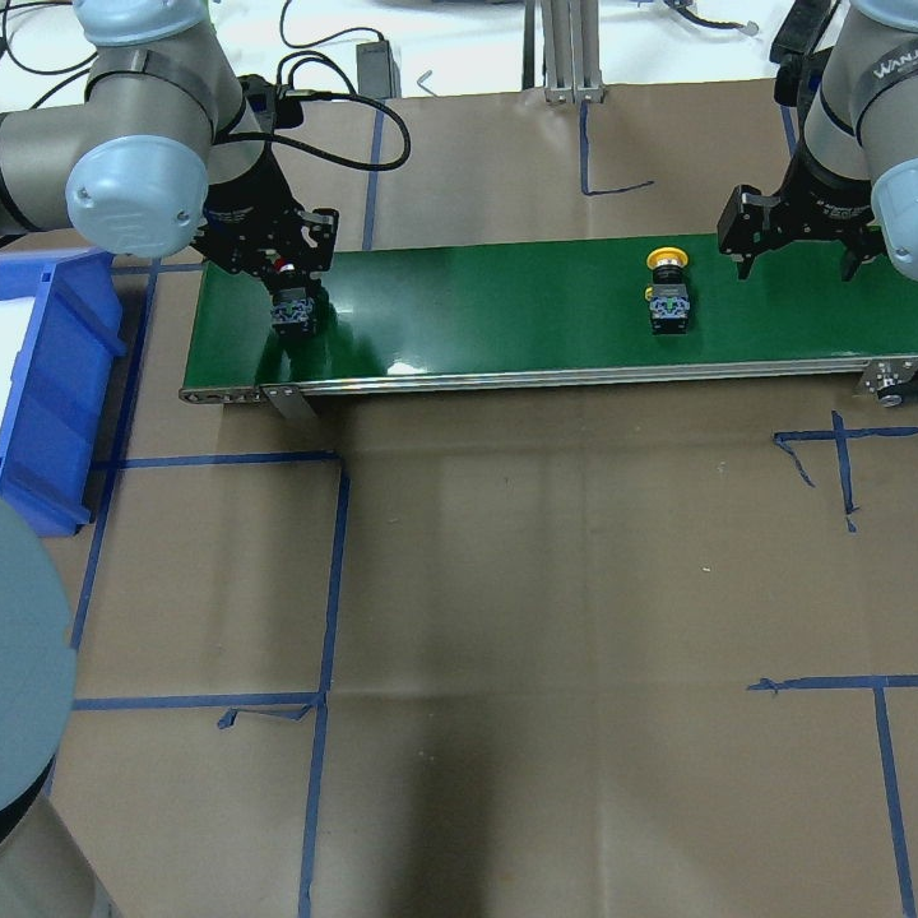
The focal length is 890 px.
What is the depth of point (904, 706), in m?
0.768
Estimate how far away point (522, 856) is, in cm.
73.7
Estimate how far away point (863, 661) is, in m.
0.785
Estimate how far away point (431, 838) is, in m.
0.743
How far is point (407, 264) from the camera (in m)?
0.901
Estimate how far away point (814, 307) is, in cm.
86.2
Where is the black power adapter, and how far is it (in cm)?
(379, 75), 120.8 cm
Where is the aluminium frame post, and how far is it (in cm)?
(571, 38), 98.6 cm
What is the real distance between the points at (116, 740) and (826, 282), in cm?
78.2
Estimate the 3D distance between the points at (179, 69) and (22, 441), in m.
0.391
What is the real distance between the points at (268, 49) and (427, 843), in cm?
107.2
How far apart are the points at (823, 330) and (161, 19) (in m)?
0.593
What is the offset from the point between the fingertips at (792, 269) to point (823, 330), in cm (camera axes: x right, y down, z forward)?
4.2, 4.7, 5.4
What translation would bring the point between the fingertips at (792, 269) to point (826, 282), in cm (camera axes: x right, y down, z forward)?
5.3, -0.4, 7.6
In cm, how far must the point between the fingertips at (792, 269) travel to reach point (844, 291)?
9.9
